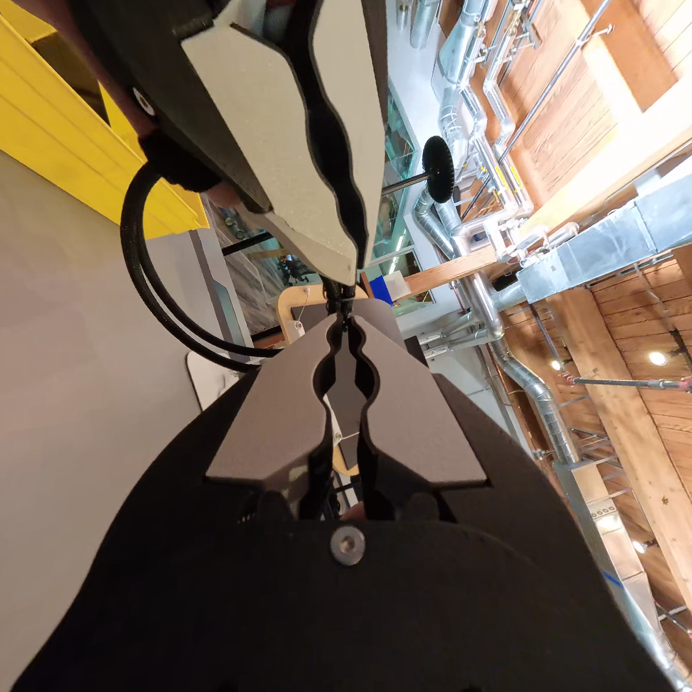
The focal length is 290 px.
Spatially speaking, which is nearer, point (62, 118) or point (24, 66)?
point (24, 66)

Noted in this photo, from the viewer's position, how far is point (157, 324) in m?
0.41

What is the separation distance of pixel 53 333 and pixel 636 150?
2.65 meters

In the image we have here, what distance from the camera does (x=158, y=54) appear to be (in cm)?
6.6

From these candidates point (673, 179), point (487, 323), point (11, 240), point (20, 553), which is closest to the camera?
point (20, 553)

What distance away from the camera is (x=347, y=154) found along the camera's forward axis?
0.11 meters

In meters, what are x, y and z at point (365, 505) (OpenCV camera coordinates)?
(0.014, 0.116, 0.210)

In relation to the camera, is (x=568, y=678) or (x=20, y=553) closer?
(x=568, y=678)

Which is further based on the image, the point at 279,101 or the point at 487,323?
the point at 487,323

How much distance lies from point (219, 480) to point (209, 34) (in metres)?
0.10

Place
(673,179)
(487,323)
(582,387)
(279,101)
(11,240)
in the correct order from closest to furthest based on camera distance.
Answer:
(279,101)
(11,240)
(673,179)
(487,323)
(582,387)

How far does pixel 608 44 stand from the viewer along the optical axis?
6.184 feet

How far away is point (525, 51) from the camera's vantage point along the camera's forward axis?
2.73 meters

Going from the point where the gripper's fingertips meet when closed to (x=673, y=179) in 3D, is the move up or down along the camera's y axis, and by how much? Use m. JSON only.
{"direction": "up", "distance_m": 0.763}

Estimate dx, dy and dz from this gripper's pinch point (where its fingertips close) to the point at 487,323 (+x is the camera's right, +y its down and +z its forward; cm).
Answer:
(157.8, -24.0, 307.8)

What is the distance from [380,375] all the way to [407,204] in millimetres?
4584

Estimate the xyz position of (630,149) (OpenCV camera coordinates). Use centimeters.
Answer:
(167.7, -115.5, 170.9)

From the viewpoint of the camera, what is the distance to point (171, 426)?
363 mm

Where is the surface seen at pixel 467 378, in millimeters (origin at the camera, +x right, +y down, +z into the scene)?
(1994, 536, 4772)

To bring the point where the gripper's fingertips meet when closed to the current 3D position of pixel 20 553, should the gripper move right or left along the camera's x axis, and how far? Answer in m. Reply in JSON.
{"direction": "left", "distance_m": 0.208}

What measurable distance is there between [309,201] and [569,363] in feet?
14.44

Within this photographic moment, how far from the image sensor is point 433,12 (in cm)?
290.9

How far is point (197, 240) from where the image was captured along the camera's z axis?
678mm

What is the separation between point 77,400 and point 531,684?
0.34 metres

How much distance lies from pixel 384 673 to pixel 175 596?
3.2cm

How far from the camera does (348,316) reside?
0.16 meters

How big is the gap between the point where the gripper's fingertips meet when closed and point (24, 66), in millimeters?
319
